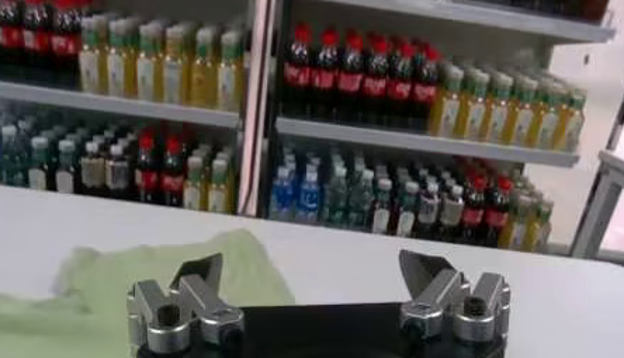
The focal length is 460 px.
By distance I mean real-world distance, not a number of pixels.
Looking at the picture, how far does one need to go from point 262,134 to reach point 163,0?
606 millimetres

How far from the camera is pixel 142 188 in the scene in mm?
1340

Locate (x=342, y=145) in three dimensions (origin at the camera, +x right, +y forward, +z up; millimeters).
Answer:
(101, 1529, 111)

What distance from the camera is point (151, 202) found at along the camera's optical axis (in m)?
1.356

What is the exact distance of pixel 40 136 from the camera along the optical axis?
133.0cm

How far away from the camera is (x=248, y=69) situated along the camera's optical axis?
3.799 ft

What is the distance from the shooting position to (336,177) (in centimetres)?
131.9

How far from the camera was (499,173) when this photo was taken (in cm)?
145.0

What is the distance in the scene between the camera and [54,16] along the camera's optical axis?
3.956 ft

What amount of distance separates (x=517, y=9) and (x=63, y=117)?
54.60 inches

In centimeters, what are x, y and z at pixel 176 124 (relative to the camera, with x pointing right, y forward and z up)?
(-43.0, 147.7, 17.4)

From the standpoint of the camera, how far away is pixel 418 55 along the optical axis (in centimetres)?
126.5

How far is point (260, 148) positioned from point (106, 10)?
71.2 centimetres

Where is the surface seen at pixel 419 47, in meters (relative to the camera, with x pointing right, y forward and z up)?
(0.310, 1.327, 0.380)

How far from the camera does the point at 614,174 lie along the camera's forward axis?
1.098 meters

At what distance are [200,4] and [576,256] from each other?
1329mm

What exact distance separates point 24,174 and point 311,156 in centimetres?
83.9

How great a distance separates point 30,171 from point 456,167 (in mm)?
1283

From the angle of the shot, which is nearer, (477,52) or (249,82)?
(249,82)
